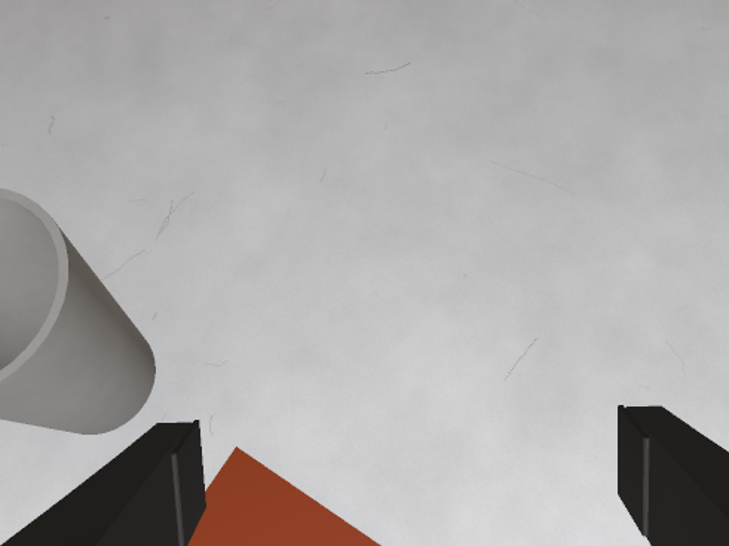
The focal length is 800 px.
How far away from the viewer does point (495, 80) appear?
38.1cm

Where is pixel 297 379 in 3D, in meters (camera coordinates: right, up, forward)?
(-0.028, -0.044, 0.337)

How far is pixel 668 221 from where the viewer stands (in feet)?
1.135

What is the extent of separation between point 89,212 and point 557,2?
0.816 ft

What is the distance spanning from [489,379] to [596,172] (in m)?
0.108

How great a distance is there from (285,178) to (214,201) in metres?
0.034

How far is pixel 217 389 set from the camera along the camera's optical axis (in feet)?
1.112

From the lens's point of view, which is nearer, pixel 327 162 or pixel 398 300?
pixel 398 300

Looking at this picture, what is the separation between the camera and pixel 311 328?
13.57 inches

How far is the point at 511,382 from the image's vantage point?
0.328 m

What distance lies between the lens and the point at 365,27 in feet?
1.313

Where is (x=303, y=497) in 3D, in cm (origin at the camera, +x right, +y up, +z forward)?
(-2.4, -8.8, 31.6)

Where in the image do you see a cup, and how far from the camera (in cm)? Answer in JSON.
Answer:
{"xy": [2, 307], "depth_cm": 31.1}

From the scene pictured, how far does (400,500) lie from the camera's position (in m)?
0.315

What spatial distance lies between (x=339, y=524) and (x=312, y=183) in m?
0.151

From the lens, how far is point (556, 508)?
308 mm
